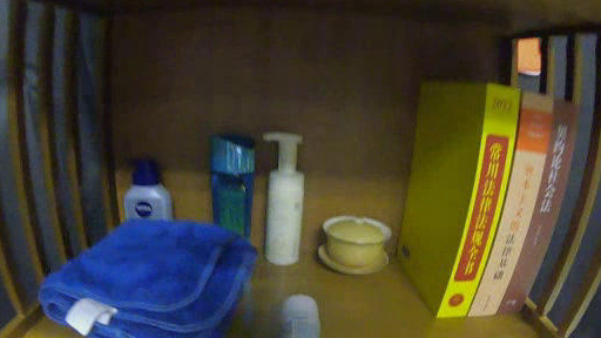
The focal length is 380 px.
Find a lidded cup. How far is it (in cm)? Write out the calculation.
Pixel: (357, 242)
Endpoints: (319, 242), (386, 249)
Size in the image = √((386 − 319)² + (249 − 242)²) = 67 px
Actual size ≈ 8.7 cm
Distance from the camera = focal length × actual size / size in the image = 380 × 8.7 / 67 = 49.3 cm
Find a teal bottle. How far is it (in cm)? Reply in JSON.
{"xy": [230, 181], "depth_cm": 47.7}
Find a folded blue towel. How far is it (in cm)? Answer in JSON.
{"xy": [152, 286], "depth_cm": 32.7}
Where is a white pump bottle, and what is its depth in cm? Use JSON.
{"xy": [284, 198], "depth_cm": 48.5}
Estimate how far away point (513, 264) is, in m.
0.354
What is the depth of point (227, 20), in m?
0.442
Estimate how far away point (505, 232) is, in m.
0.343
